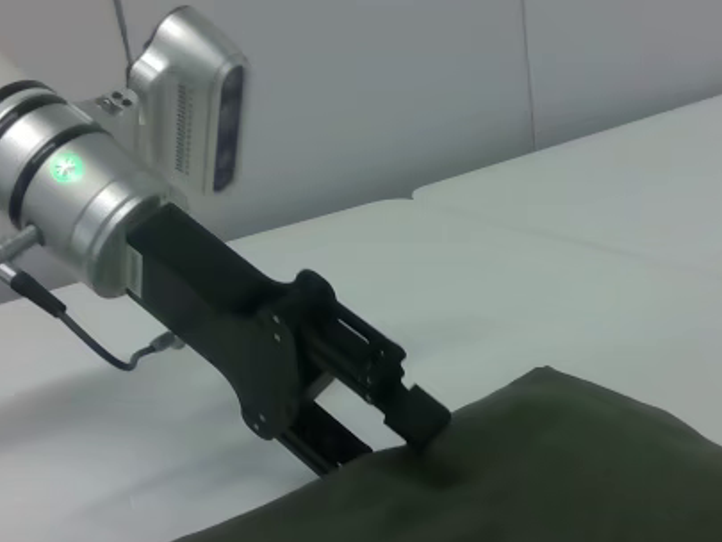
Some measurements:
Is the point at 500,168 more than 50cm from where the picture was taken?
1: Yes 2: No
1
What is the Euclidean distance between the point at 287,389 and the point at 428,457?
1: 10.5cm 2: 6.4cm
2
closest to cam between the point at 123,450 and the point at 287,389?
1: the point at 123,450 2: the point at 287,389
2
